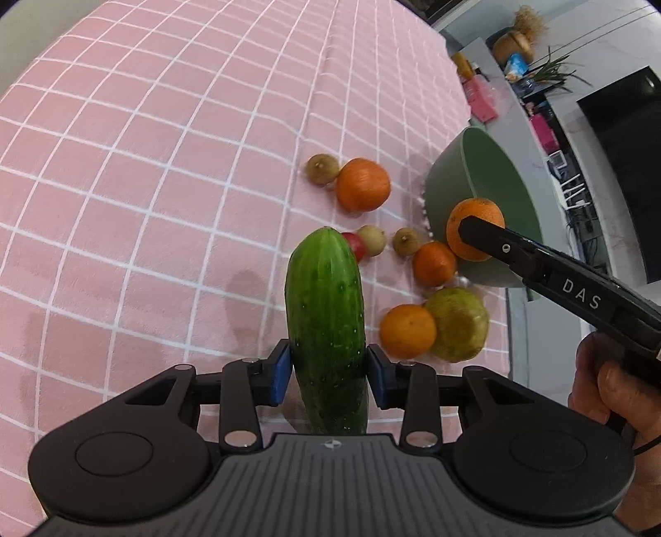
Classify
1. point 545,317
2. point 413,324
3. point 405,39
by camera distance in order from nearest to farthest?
1. point 413,324
2. point 405,39
3. point 545,317

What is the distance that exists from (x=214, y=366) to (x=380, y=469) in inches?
5.80

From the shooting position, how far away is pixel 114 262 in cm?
15.3

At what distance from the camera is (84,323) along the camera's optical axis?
0.440 ft

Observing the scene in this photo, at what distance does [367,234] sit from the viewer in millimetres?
244

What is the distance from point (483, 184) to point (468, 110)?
271 millimetres

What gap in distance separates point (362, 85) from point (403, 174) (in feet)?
0.438

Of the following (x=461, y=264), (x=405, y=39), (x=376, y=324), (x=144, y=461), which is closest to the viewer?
(x=144, y=461)

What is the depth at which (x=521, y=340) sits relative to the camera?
4.034 feet

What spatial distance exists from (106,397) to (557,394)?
1558mm

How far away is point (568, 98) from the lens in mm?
1350

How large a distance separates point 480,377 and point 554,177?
72.41 inches

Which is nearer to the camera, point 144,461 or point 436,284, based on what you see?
point 144,461

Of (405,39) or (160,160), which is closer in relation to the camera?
(160,160)

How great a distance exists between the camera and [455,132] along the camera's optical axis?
0.449m

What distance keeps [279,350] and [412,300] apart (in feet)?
0.589

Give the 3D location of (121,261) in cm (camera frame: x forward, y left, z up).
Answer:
(15.5, 12.9, 0.9)

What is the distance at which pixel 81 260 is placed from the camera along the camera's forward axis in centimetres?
14.0

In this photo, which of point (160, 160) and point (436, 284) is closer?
point (160, 160)

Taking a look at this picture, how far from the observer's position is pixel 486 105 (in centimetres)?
155.9

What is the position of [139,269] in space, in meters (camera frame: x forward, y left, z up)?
(0.161, 0.118, 0.004)

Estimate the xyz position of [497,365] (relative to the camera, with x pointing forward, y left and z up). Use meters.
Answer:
(0.349, -0.215, -0.117)

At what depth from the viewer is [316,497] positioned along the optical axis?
0.144 ft
